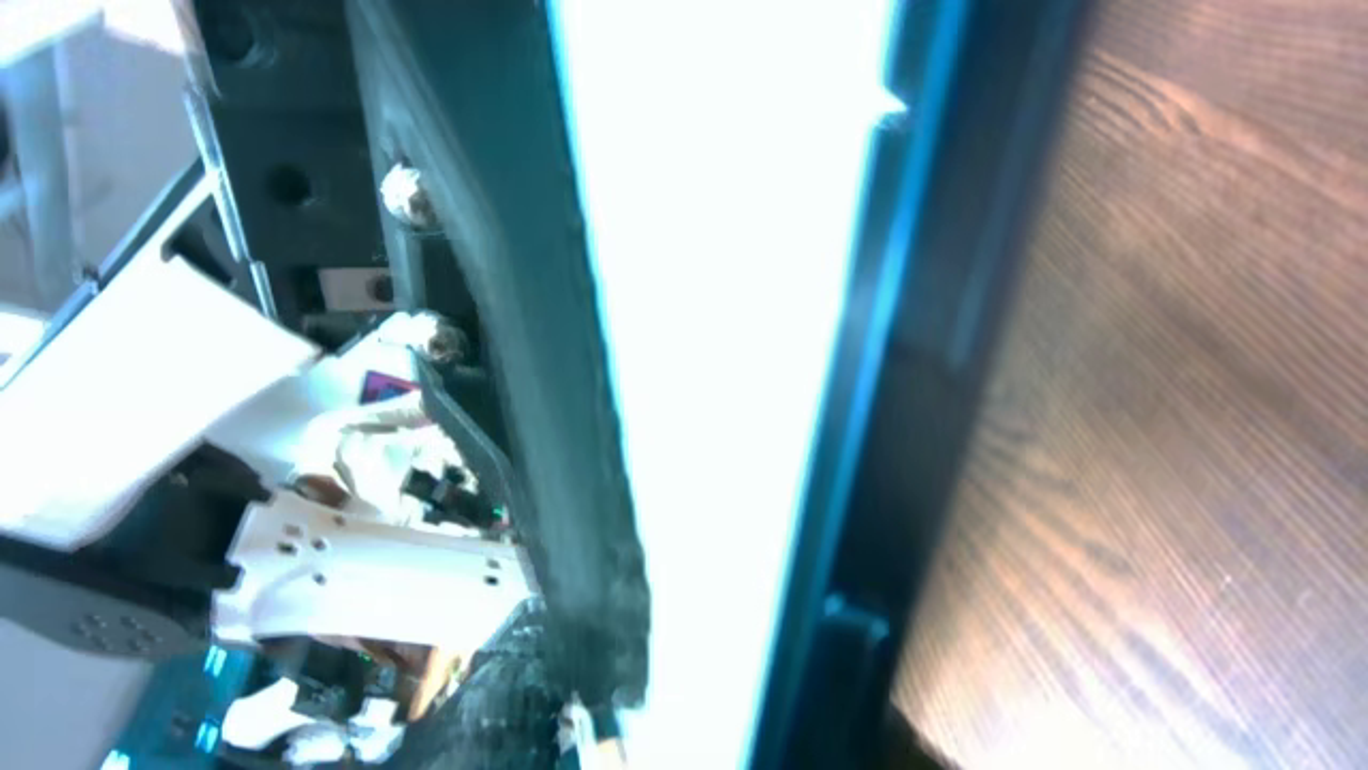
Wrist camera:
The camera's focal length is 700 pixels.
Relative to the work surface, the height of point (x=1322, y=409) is 0 centimetres.
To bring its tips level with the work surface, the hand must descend 26 centimetres.
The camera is 30 centimetres above the work surface.
